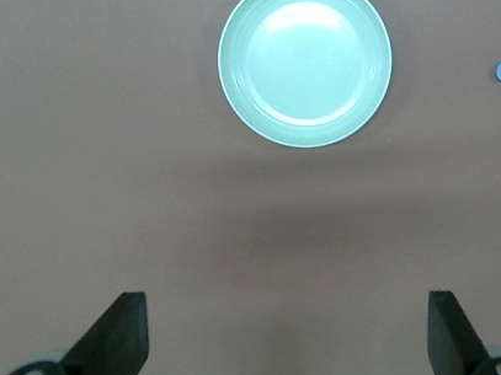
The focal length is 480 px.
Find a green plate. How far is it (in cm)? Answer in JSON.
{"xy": [305, 48], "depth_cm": 56.0}
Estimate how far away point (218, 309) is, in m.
0.620
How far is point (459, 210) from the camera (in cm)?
59.5
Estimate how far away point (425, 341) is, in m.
0.624
